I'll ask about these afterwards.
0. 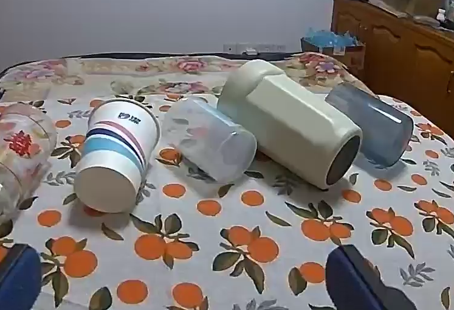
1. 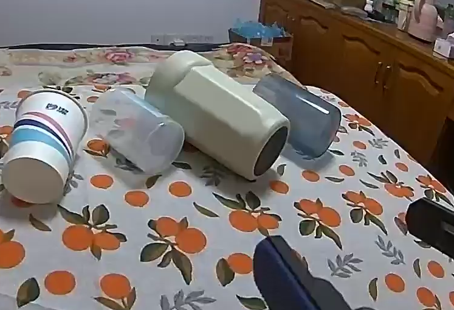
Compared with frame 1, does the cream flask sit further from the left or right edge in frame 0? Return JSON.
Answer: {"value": "left"}
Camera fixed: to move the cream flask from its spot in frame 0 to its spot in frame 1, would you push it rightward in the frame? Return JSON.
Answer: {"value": "no"}
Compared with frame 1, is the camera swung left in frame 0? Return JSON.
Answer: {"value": "yes"}
